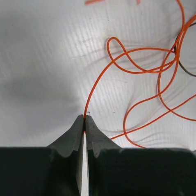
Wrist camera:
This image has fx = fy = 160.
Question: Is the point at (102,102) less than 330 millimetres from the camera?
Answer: Yes

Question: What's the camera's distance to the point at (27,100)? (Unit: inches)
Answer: 5.7 inches, roughly.

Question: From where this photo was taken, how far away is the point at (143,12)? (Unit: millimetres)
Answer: Estimated at 153 millimetres.

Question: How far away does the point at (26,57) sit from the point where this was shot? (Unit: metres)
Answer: It's 0.135 metres away.

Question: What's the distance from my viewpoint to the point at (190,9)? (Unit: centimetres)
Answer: It's 16.5 centimetres away.

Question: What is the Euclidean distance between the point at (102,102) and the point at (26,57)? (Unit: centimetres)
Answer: It's about 8.5 centimetres.

